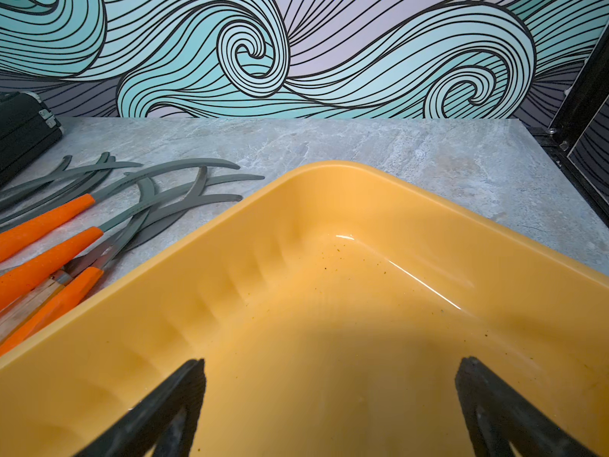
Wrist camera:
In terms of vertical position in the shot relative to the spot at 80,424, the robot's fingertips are further up.
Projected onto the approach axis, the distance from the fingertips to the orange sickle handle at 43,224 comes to 0.175 metres.
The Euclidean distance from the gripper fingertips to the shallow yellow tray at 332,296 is 0.101 metres.
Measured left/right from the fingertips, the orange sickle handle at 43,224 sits 0.297 metres left.
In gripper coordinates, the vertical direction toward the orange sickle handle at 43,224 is down.
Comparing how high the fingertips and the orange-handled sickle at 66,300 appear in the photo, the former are lower.
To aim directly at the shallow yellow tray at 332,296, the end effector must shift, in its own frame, down.
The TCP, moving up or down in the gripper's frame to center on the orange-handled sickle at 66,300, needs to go 0.055 metres down.
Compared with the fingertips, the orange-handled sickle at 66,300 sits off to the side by 0.212 metres left.
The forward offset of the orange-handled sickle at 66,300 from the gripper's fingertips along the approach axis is 0.096 metres.
